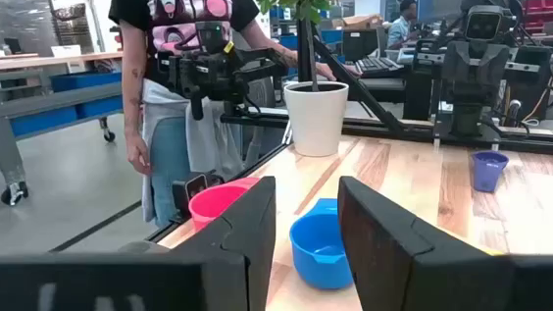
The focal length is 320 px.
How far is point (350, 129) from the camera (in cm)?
79.2
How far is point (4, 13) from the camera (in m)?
3.18
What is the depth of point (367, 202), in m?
0.08
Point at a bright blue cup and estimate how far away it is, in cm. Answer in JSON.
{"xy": [321, 263], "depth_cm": 30.0}
